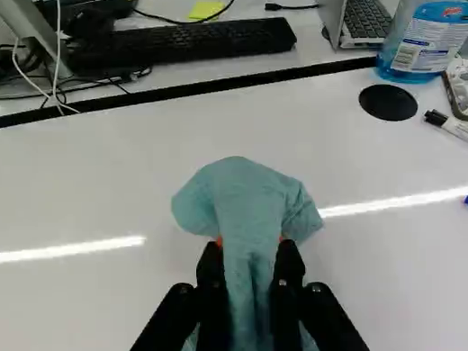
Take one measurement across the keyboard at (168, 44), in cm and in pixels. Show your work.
Real span ≈ 43.1 cm
Endpoints: (69, 54), (292, 33)
Apparent span = √((292 - 69)² + (54 - 33)²) = 224 px
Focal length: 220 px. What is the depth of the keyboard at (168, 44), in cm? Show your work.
Distance = focal length · real span / apparent span = 220 · 43.1 / 224 = 42.3 cm
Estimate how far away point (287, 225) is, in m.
0.19
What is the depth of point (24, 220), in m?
0.27
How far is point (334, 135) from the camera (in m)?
0.32
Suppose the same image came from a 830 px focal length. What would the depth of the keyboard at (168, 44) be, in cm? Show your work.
Distance = focal length · real span / apparent span = 830 · 43.1 / 224 = 159.7 cm
